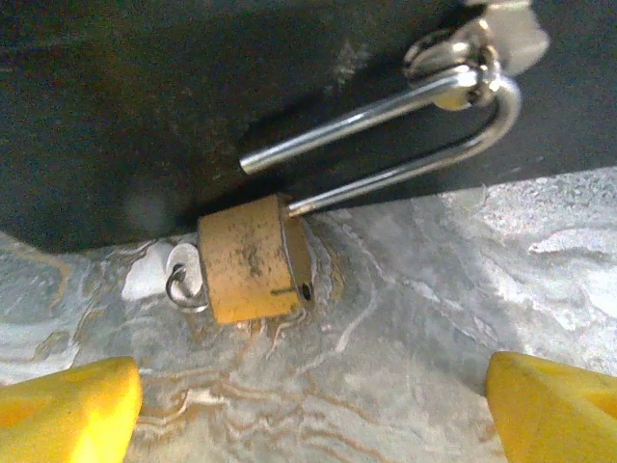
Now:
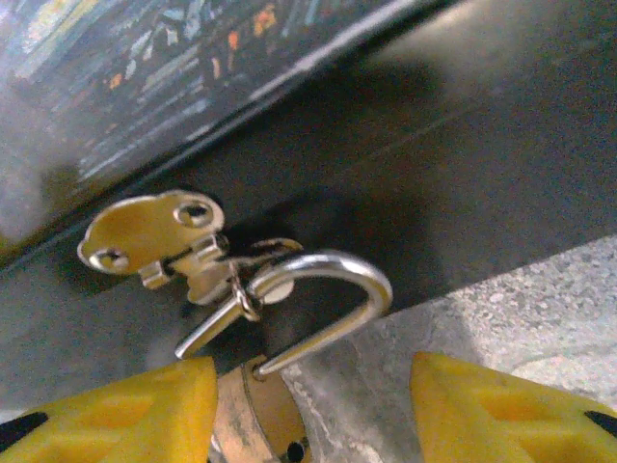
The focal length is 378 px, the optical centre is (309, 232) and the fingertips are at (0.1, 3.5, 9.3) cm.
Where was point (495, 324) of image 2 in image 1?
[539, 199]
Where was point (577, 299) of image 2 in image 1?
[602, 191]
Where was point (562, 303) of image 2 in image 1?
[591, 192]
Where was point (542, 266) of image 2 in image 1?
[573, 173]
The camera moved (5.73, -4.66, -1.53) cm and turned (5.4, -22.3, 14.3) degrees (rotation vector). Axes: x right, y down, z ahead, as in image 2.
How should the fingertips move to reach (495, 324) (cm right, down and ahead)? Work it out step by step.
Same point in image 1: (539, 199)
Lens distortion: small
With the camera's turn undone = (539, 199) rotated by (-5.4, 22.3, -14.3) degrees = (793, 127)
Disparity in x = 793 - 495 = 298 px
Pixels from centre = 793 - 309 = 484 px
Depth = (focal length * move right - pixels from centre * move ahead) / disparity = (378 * 5.73 - 484 * (-1.53)) / 298 = (2165.94 - (-740.52)) / 298 = 2906.46 / 298 = 9.8 cm
Right of the camera = (x - centre x) * depth / focal length = (495 - 309) * 9.8 / 378 = 4.8 cm
Down from the camera = (y - centre y) * depth / focal length = (324 - 232) * 9.8 / 378 = 2.4 cm
Offset = (right, down, depth) - fingertips = (4.8, 2.4, 9.8) - (0.1, 3.5, 9.3) = (4.7, -1.1, 0.5) cm
Is that point where the fingertips would close? maybe
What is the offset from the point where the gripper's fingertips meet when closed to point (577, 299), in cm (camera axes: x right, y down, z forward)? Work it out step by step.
Same point in image 1: (602, 191)
Lens distortion: small
With the camera's turn undone = (602, 191) rotated by (-5.4, 22.3, -14.3) degrees = (919, 81)
Disparity in x = 919 - 577 = 342 px
Pixels from centre = 919 - 309 = 610 px
Depth = (focal length * move right - pixels from centre * move ahead) / disparity = (378 * 5.73 - 610 * (-1.53)) / 342 = (2165.94 - (-933.3)) / 342 = 3099.24 / 342 = 9.1 cm
Right of the camera = (x - centre x) * depth / focal length = (577 - 309) * 9.1 / 378 = 6.5 cm
Down from the camera = (y - centre y) * depth / focal length = (299 - 232) * 9.1 / 378 = 1.6 cm
Offset = (right, down, depth) - fingertips = (6.5, 1.6, 9.1) - (0.1, 3.5, 9.3) = (6.4, -1.9, -0.2) cm
Is that point where the fingertips would close? no
